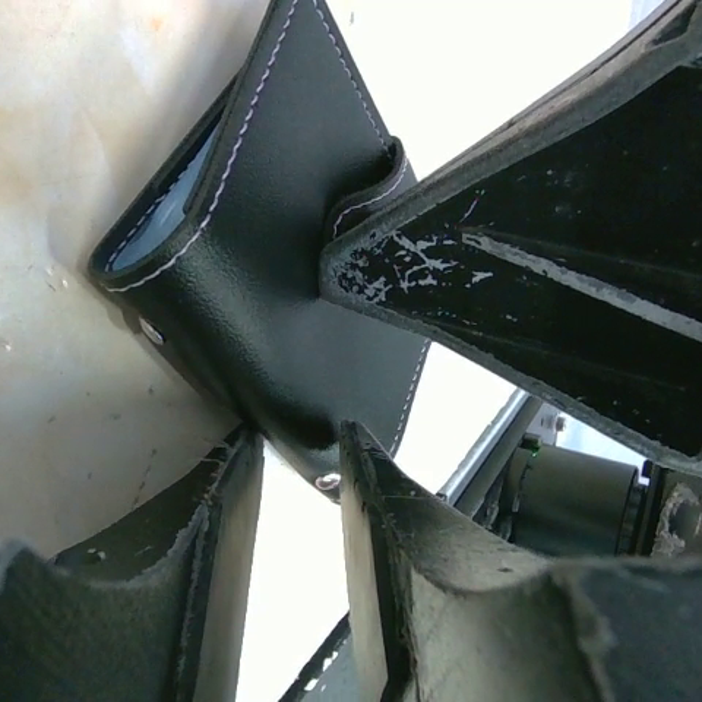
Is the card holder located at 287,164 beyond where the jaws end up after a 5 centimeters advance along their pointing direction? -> no
